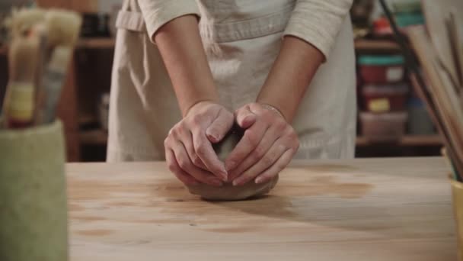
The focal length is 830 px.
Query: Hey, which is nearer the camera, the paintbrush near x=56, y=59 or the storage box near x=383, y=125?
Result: the paintbrush
